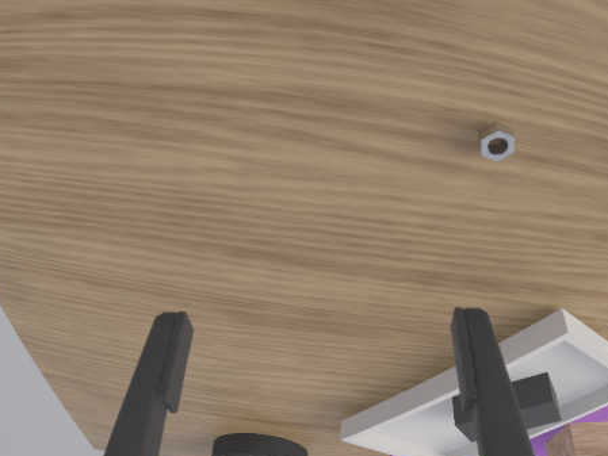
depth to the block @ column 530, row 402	29.7 cm
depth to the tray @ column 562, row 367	29.9 cm
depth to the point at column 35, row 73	18.1 cm
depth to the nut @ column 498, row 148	18.7 cm
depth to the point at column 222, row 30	16.6 cm
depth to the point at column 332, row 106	18.5 cm
